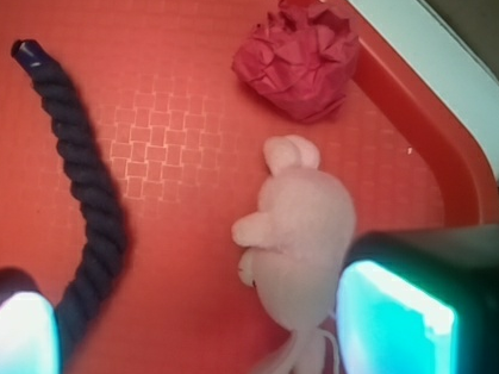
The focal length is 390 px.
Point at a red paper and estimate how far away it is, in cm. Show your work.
Pixel: (298, 58)
Endpoints: (272, 101), (338, 7)
Size in the image = sqrt((338 - 272)**2 + (101 - 7)**2) = 115 px
Actual size ~ 4.3 cm
Distance from the camera = focal length * actual size / size in the image = 390 * 4.3 / 115 = 14.6 cm
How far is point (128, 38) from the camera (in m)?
0.19
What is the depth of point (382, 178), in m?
0.18
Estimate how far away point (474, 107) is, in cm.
18.9
